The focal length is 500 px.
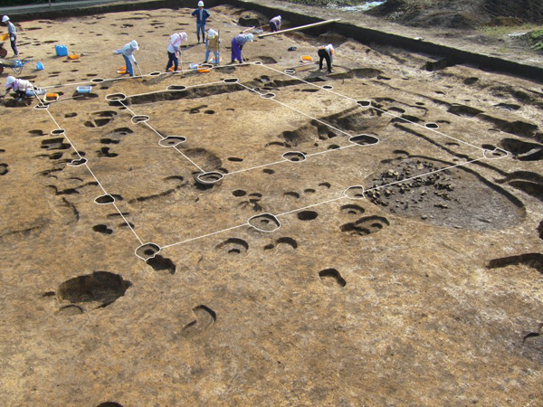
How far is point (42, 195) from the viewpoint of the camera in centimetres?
670

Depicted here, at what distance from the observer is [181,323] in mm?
4582

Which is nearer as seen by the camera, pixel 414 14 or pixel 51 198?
pixel 51 198

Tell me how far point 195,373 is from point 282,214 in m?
2.67

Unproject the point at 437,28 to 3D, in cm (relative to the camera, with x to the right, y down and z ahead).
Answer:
(529, -558, 1609)

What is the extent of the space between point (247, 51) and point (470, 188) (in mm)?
9133

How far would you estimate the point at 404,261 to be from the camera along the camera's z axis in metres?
5.45

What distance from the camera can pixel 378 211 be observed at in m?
6.47

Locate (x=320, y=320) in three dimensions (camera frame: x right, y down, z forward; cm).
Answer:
(45, 107, 462)

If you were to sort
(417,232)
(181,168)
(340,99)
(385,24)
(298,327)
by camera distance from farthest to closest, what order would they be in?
(385,24) > (340,99) > (181,168) > (417,232) > (298,327)

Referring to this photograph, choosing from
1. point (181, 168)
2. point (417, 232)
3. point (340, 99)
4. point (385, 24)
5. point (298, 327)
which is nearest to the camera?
point (298, 327)

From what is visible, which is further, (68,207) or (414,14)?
(414,14)

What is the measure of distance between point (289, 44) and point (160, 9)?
8424 millimetres

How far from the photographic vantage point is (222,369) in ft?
13.5

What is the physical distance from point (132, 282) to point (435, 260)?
3216 mm

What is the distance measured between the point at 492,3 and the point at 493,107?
988cm

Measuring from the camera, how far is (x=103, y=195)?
6.73 meters

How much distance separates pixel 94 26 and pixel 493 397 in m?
18.1

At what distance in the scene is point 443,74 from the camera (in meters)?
12.6

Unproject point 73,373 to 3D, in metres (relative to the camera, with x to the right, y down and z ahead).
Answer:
(-1.59, 1.37, 4.05)

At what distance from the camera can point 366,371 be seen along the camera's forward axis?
4.10 metres

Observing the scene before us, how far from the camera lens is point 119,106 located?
10.0 meters

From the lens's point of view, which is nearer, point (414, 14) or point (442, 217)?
point (442, 217)
